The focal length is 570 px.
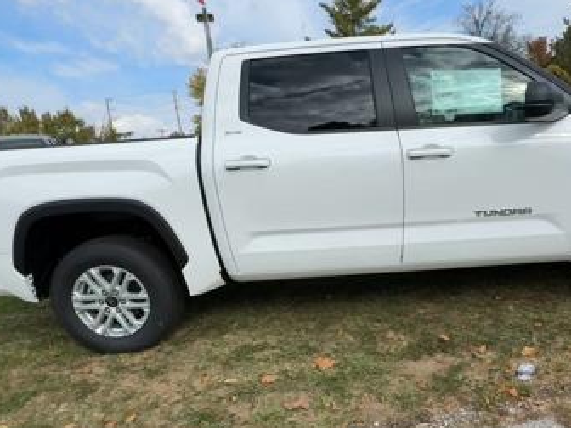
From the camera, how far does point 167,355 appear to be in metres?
3.67

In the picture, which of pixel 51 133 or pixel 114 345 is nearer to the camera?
pixel 114 345

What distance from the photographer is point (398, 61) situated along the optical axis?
3450 mm

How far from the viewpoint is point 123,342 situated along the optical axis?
377cm

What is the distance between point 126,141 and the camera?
11.8ft

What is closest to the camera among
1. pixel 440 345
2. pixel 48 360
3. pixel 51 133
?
pixel 440 345

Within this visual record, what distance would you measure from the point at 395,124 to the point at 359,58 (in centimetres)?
48

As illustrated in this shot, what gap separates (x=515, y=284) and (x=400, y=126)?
5.40ft

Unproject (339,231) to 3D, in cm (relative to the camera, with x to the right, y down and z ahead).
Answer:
(33, 11, 345)

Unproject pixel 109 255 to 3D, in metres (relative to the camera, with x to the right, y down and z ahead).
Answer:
(-1.06, 0.26, 3.64)

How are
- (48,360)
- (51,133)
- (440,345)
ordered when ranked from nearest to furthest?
(440,345), (48,360), (51,133)

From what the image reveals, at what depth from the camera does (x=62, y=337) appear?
4265 mm

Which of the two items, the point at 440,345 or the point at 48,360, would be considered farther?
the point at 48,360

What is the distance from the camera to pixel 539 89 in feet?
10.5

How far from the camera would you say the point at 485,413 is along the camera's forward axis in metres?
2.57

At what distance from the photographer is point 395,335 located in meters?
3.50

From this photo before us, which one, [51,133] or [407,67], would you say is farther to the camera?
[51,133]

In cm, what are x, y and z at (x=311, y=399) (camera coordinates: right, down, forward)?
(14, 96, 290)

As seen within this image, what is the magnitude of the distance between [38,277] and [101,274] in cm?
42

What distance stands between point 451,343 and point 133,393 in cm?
185

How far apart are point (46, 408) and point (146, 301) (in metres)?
0.81

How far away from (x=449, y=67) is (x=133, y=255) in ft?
7.45

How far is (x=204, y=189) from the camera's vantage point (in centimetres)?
344
